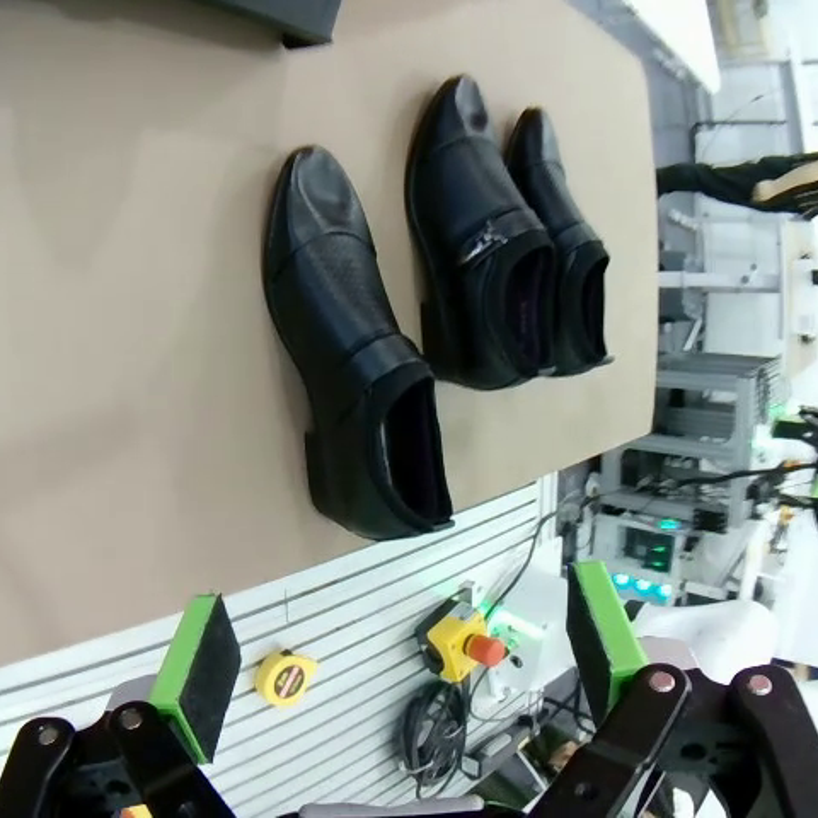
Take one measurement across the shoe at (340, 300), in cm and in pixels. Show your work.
Real size ~ 26.4 cm
Endpoints: (306, 149), (395, 536)
Size in pixels = sqrt((395 - 306)**2 + (536 - 149)**2) = 397 px
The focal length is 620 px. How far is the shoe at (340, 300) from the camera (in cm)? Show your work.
Depth = focal length * real size / size in pixels = 620 * 26.4 / 397 = 41.2 cm
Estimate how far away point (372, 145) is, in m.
0.45
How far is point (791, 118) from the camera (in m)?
2.69
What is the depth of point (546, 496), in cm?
96.6
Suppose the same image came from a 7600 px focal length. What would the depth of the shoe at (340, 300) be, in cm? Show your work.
Depth = focal length * real size / size in pixels = 7600 * 26.4 / 397 = 505.4 cm
